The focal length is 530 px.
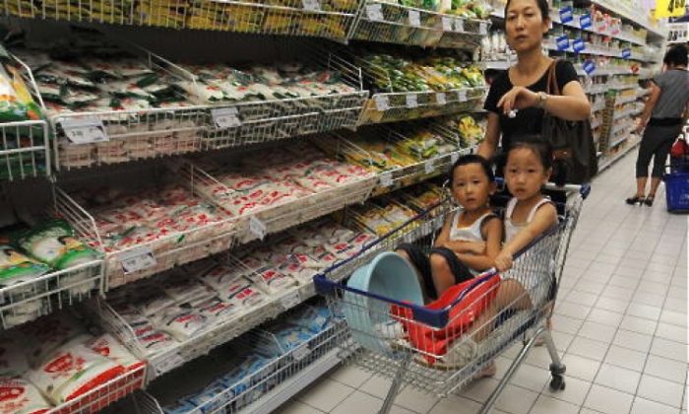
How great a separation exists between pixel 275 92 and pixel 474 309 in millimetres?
1100

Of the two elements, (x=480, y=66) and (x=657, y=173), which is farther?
(x=657, y=173)

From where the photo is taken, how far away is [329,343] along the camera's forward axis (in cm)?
243

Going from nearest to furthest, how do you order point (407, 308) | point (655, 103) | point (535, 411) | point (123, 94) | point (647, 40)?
point (407, 308), point (123, 94), point (535, 411), point (655, 103), point (647, 40)

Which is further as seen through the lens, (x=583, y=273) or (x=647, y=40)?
(x=647, y=40)

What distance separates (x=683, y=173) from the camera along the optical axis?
5.09m

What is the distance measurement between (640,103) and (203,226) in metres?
11.5

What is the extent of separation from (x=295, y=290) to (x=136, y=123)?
37.1 inches

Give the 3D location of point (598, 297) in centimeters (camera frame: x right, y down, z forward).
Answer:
(159, 56, 331)

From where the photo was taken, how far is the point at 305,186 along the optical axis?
2320 mm

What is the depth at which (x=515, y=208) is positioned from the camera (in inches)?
83.2

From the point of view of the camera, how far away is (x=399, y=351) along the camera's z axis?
1.49 meters

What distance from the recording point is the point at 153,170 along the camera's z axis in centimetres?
226

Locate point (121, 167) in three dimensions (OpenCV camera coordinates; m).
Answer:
(-0.91, -0.16, 2.17)

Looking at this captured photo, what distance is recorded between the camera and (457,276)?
1.79m

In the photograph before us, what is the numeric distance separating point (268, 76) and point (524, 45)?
3.50 feet

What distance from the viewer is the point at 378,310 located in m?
1.49

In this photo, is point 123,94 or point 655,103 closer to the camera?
point 123,94

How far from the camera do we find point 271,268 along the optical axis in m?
2.28

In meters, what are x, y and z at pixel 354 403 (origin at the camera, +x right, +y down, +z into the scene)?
(0.04, 0.85, 2.29)

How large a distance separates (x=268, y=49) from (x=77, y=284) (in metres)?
1.76

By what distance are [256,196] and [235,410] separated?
2.71ft

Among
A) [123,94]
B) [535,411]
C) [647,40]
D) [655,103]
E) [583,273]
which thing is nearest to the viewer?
[123,94]
